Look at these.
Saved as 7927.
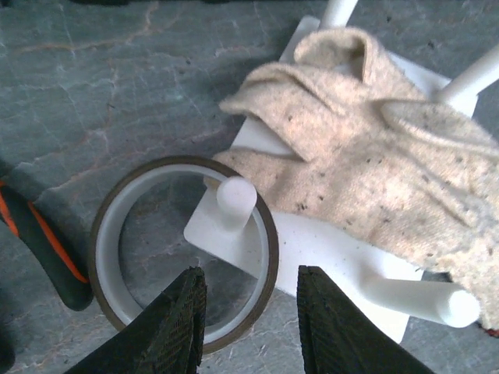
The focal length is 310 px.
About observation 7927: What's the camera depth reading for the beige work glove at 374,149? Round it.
16 cm.
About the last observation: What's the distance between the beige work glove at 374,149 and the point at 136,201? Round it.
14 cm.
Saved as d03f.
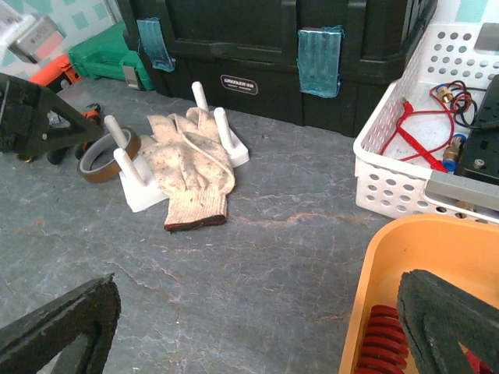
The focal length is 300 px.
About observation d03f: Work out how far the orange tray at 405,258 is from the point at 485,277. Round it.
6 cm.
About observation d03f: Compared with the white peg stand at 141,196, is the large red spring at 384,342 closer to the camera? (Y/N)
Y.
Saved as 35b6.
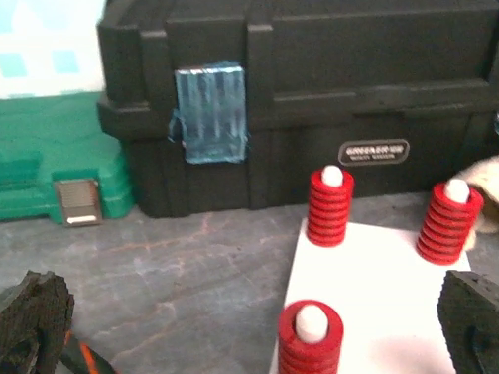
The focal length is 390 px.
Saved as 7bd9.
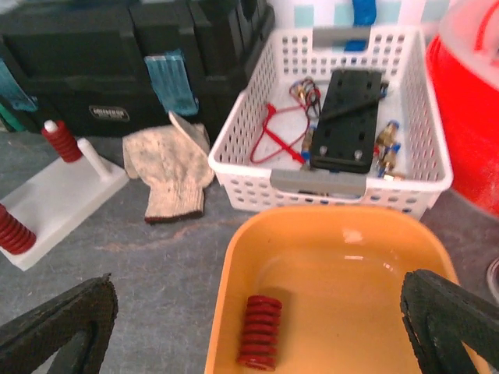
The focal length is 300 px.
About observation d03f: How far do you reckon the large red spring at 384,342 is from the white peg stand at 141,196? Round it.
28 cm.
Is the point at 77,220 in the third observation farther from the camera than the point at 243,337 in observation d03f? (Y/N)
Y.
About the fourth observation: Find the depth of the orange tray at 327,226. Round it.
26 cm.
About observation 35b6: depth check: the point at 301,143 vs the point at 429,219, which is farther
The point at 301,143.
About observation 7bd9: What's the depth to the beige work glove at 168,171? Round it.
35 cm.
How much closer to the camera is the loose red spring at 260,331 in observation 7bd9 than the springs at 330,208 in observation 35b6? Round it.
4 cm.
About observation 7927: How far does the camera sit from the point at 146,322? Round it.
6 cm.
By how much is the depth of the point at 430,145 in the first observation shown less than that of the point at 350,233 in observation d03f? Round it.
13 cm.
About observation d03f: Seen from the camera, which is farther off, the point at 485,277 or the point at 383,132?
The point at 383,132.
